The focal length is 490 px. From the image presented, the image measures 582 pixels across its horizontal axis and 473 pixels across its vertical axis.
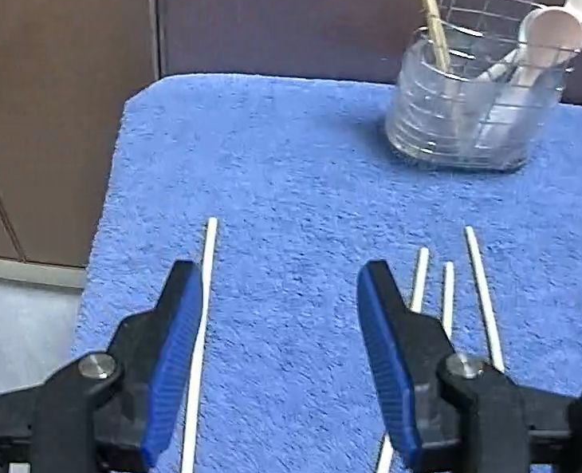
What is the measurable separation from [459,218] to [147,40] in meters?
0.331

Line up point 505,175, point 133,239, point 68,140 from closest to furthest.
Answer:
1. point 133,239
2. point 505,175
3. point 68,140

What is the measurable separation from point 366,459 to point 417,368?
7.69 inches

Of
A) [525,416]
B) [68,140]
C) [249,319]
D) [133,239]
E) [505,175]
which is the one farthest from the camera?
[68,140]

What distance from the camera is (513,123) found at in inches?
14.44

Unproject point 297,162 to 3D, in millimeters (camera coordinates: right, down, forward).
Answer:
(6, -60, 393)

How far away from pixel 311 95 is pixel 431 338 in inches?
15.45

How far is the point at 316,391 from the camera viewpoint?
10.85 inches

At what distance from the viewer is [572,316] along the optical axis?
0.318 metres

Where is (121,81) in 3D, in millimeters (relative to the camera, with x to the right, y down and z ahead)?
(-177, -156, 468)

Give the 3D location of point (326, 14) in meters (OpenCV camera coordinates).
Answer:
(0.034, -0.205, 0.423)

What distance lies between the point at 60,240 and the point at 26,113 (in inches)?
9.27

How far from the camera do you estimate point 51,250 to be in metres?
0.692

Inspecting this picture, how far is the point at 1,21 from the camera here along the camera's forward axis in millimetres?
398

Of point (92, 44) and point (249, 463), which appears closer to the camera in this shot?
point (249, 463)

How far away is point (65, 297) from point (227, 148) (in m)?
0.555

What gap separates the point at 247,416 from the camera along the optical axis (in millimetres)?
261

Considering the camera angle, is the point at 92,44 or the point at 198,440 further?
the point at 92,44

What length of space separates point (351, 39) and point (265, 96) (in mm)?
103

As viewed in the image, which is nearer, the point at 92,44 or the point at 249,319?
the point at 249,319

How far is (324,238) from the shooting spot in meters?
0.348

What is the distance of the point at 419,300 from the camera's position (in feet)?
1.038

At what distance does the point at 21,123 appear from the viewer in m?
0.501
